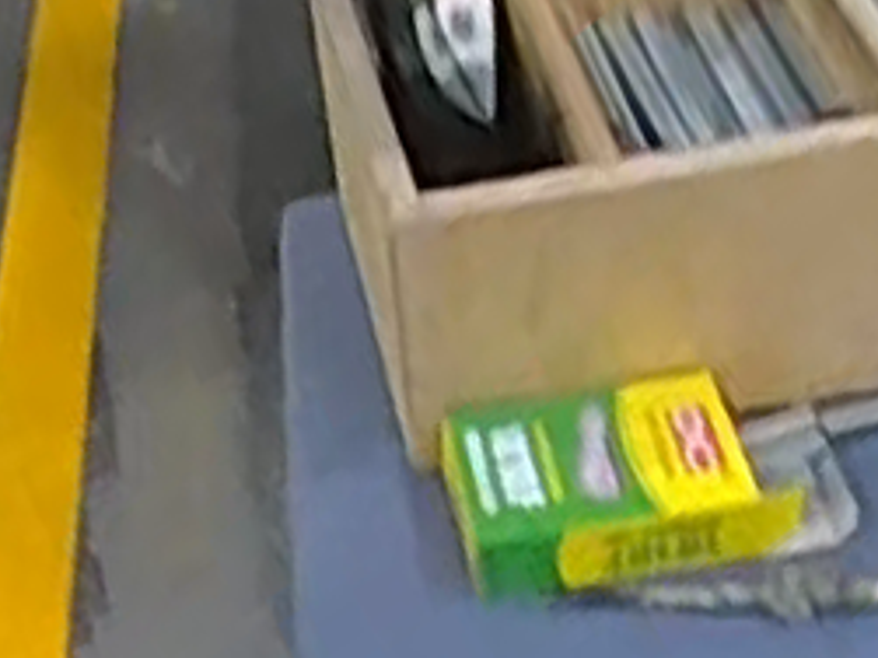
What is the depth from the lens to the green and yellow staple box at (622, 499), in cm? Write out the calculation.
Opposite edges: (461, 543), (803, 487)
Physical span parallel to the image plane: about 13.5 cm
Span in the image = sqrt((803 - 461)^2 + (543 - 487)^2) = 347 px
Focal length: about 2110 px
Depth = focal length * physical span / span in the image = 2110 * 13.5 / 347 = 82.1 cm
